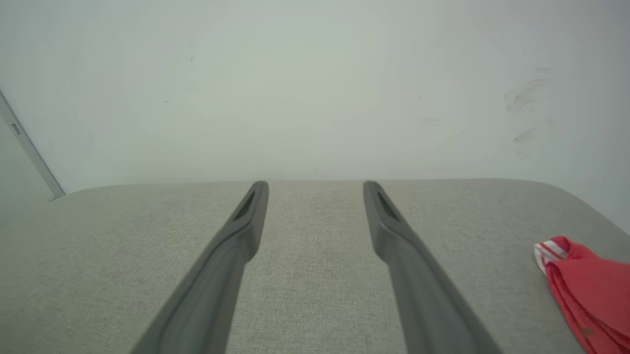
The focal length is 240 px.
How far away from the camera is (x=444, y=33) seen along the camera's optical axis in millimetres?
461

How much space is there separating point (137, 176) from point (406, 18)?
2.825 feet

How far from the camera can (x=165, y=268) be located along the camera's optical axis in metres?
0.297

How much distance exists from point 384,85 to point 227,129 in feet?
1.316

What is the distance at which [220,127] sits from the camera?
2.059 feet

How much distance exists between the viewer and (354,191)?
0.429 meters

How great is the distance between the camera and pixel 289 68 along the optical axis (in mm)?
535

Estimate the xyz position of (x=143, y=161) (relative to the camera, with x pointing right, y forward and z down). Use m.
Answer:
(-0.523, 0.727, -0.040)

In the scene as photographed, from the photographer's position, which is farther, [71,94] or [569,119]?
[71,94]

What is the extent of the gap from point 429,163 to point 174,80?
0.666 metres

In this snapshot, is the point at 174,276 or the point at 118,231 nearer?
the point at 174,276

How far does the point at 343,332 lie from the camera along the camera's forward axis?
0.212 metres

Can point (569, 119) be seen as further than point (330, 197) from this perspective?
Yes

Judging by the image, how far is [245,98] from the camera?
1.909 ft

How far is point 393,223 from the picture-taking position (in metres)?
0.082

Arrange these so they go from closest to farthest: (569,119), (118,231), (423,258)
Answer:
(423,258) → (118,231) → (569,119)

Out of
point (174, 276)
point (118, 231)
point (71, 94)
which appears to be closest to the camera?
point (174, 276)

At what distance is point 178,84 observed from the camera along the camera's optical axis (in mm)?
593

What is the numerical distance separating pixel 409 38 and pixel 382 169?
0.296 metres

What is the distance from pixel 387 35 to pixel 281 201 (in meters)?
0.390

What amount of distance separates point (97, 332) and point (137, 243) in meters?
0.134

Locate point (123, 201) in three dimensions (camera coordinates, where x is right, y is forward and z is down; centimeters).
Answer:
(-38.8, 48.0, 5.6)

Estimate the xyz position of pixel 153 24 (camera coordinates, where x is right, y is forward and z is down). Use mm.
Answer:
(-369, 537, -346)
